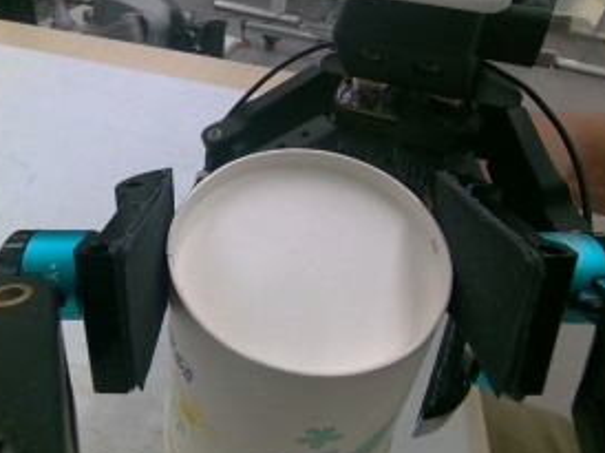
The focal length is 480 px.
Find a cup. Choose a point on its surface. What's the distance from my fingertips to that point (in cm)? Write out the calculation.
Where the fingertips would meet: at (299, 232), depth ≈ 11.4 cm
Cup: at (308, 257), depth ≈ 9.3 cm
Ahead = object depth - fingertip depth = 9.3 - 11.4 = -2.1 cm
Right of the fingertips ≈ 0.0 cm
Down from the fingertips ≈ 0.3 cm
Distance = sqrt(ahead^2 + right^2 + down^2) = sqrt((-2.1)^2 + 0.0^2 + 0.3^2) = 2.1 cm
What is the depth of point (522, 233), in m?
0.078
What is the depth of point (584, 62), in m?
2.598
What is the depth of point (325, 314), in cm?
8.5
